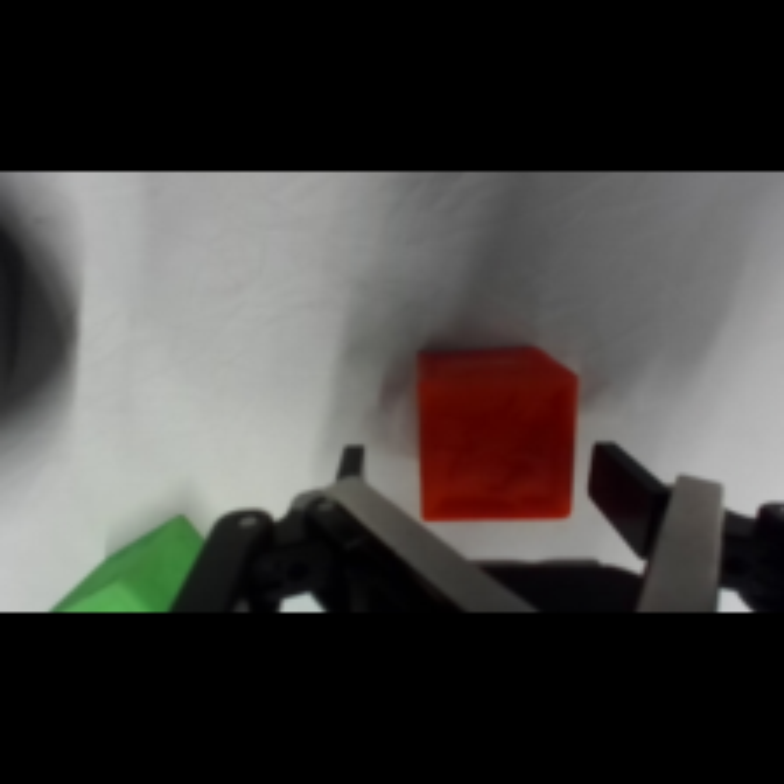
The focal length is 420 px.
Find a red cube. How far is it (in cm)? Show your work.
Position in the image: (495, 428)
Opposite edges: (421, 434), (572, 434)
Span in pixels = 572 - 421 = 151 px
Physical span ~ 5.2 cm
Distance = focal length * physical span / span in pixels = 420 * 5.2 / 151 = 14.5 cm
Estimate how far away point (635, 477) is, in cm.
12.1
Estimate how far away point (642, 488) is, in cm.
11.8
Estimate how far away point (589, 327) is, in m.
0.18
